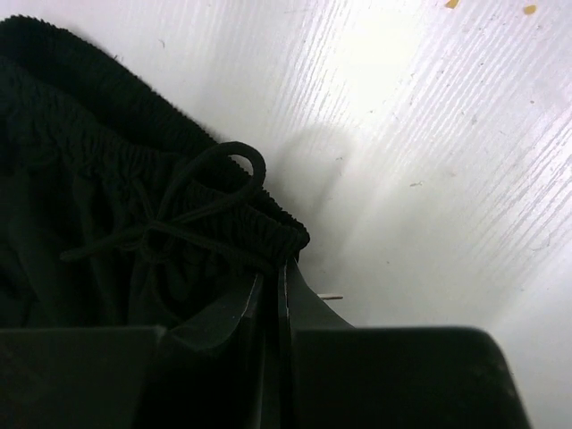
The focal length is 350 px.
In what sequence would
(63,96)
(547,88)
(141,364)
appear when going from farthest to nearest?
(63,96) → (547,88) → (141,364)

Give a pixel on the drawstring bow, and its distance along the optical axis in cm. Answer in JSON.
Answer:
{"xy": [192, 201], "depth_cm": 17.1}

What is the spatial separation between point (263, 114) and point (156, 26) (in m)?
0.079

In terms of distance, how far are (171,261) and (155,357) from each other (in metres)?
0.157

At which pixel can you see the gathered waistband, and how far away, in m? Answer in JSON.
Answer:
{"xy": [98, 149], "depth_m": 0.187}

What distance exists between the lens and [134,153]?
0.183 metres

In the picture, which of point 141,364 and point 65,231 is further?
point 65,231

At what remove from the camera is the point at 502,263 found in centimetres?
17.4

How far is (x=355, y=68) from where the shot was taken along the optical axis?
0.168 m

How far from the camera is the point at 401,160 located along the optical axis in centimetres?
17.5

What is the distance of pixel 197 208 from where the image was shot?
0.167 meters

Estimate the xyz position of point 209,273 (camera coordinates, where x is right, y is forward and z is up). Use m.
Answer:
(-0.039, 0.175, -0.028)

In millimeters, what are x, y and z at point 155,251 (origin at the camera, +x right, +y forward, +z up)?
(-67, 179, -18)

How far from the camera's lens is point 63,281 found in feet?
0.704

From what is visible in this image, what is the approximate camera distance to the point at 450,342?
1.29 inches

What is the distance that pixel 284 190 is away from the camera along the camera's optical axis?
0.201 meters

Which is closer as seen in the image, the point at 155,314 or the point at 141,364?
the point at 141,364

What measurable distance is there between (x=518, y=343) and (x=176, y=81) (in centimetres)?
23.5

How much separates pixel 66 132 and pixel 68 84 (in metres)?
0.029
